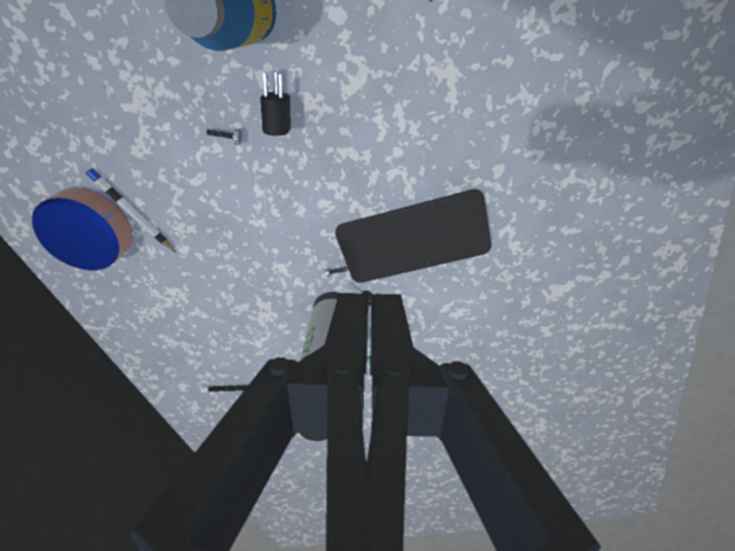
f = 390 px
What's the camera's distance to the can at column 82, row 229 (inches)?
15.6 in.
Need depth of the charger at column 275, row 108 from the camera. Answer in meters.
0.328 m.
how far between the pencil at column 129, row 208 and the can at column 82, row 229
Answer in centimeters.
4.7 cm.
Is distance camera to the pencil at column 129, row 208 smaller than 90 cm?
Yes.
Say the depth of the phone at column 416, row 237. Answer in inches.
16.5 in.
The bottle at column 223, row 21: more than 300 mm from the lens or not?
No.
